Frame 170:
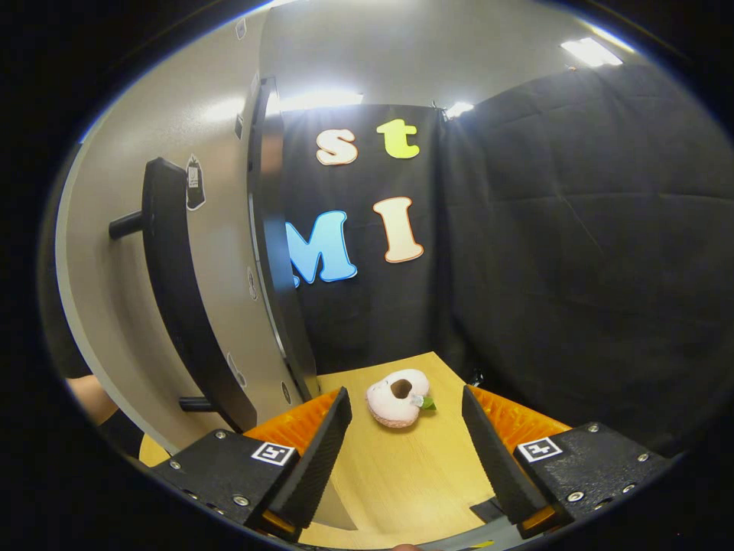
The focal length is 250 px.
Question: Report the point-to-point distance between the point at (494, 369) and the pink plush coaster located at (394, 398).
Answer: Estimated: 23.7 in.

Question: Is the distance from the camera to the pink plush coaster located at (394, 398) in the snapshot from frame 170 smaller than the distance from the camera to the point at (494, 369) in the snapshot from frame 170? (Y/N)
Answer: Y

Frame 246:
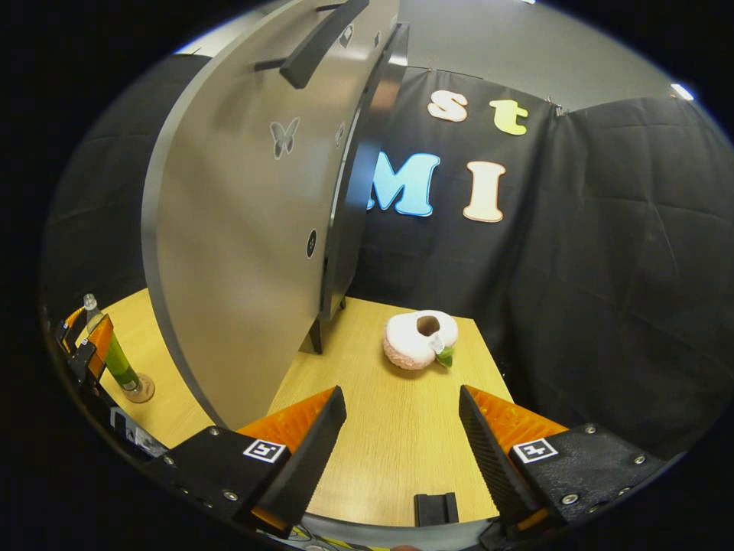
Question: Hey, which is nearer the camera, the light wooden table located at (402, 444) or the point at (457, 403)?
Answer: The nearer one is the light wooden table located at (402, 444).

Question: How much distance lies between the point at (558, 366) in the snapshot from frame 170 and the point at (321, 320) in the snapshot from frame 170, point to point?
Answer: Somewhere around 35.1 in.

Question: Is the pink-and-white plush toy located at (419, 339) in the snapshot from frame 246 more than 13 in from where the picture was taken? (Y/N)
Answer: Y

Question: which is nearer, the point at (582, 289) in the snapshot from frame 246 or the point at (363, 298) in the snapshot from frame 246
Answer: The point at (582, 289) in the snapshot from frame 246 is the nearer one.

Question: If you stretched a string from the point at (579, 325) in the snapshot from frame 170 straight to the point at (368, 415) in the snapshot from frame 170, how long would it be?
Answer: I'd say 28.3 in.

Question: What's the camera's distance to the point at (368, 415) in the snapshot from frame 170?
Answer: About 21.9 in.

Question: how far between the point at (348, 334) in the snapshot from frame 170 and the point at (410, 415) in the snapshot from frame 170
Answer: Estimated: 18.9 in.

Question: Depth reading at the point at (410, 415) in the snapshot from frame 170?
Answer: Looks like 18.7 in.

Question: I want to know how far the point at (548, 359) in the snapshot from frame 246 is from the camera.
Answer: I'd say 24.3 in.

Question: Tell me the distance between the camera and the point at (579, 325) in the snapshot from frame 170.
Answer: 21.0 in from the camera.

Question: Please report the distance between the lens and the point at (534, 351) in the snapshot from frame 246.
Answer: Roughly 26.8 in.

